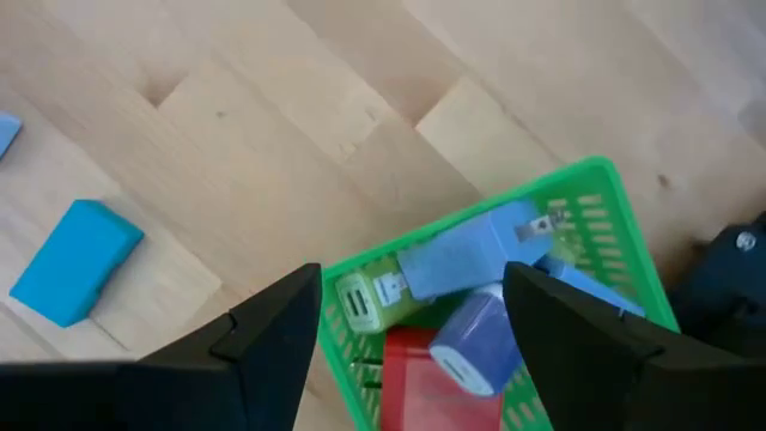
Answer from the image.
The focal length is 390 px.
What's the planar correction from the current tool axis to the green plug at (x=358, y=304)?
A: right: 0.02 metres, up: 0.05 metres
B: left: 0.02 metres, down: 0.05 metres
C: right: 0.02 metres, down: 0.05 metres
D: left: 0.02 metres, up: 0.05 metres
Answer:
B
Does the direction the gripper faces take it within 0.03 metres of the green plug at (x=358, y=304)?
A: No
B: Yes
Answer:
A
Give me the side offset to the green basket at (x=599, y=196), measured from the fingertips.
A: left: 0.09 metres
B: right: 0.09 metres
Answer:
B
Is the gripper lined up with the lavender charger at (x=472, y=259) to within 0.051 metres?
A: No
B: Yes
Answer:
B
